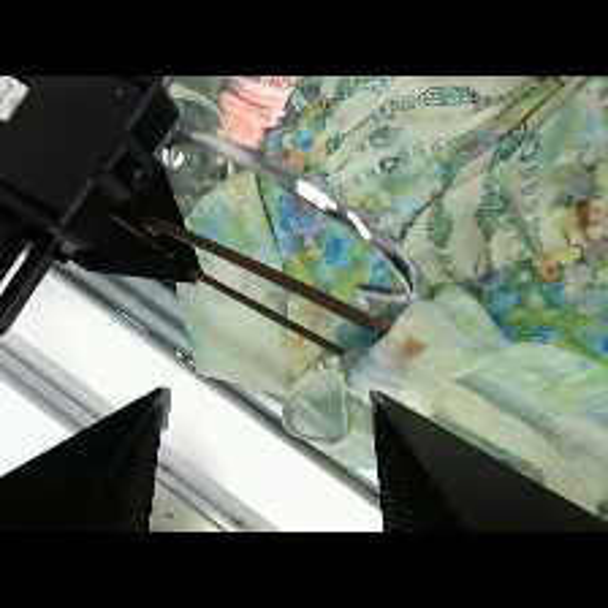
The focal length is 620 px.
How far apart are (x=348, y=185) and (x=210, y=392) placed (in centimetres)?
19.4

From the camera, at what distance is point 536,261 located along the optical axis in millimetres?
416

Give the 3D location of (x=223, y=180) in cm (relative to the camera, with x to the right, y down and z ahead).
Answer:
(-3.1, -12.0, 47.5)

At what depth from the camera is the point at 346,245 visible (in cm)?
44.9

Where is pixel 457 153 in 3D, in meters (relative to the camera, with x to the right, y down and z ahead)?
(0.131, -0.125, 0.423)

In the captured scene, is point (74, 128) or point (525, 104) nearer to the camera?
point (74, 128)

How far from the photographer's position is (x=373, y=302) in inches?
17.69

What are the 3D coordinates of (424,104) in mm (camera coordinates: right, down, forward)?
(109, -158, 424)

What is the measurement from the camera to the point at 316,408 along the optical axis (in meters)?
0.468

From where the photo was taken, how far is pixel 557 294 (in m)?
0.409

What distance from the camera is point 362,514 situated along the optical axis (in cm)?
47.0

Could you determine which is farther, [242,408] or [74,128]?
[242,408]

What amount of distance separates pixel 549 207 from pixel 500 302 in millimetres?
69

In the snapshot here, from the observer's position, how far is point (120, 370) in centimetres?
52.6

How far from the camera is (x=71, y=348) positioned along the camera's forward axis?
0.537m

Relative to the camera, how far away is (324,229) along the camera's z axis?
45.1cm

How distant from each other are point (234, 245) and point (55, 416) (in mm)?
222

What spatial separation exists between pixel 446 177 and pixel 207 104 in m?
0.187

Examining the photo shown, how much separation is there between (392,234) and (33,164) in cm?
26.9

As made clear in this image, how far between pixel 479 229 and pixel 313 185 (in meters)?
0.121
